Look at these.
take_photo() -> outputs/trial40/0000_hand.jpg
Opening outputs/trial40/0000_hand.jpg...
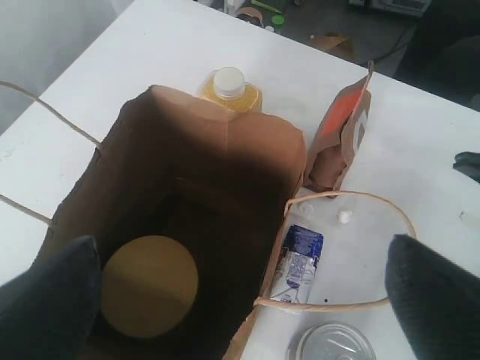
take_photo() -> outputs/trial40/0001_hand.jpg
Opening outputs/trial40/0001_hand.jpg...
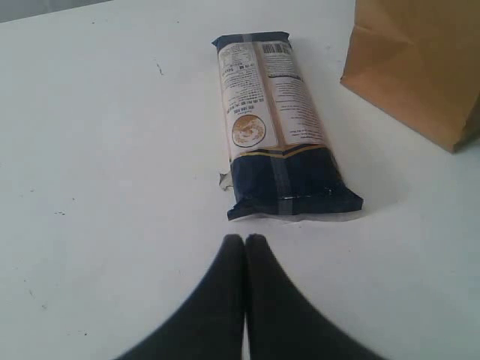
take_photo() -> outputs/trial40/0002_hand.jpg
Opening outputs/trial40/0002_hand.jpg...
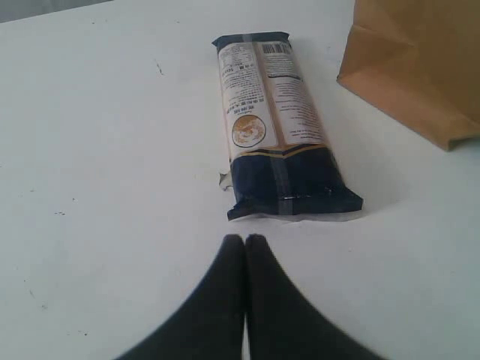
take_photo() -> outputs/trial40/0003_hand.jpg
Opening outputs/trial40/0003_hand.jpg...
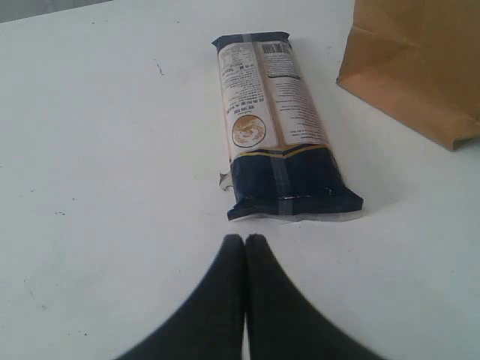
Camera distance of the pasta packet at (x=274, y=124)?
Approximately 316mm.
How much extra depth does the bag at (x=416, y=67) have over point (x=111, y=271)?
Approximately 60mm.
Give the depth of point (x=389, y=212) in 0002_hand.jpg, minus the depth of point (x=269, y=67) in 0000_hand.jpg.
-410mm.
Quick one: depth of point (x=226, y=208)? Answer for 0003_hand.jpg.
Approximately 291mm.
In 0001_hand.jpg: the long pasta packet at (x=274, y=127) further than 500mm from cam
No.
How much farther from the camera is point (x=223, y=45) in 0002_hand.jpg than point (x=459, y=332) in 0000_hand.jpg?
360mm.
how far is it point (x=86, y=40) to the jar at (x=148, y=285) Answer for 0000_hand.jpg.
Approximately 635mm.
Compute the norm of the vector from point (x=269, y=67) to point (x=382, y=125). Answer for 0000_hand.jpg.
Approximately 226mm.
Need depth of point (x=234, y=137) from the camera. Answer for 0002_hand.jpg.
Approximately 318mm.
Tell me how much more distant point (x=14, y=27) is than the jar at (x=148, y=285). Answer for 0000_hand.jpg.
Approximately 292mm.
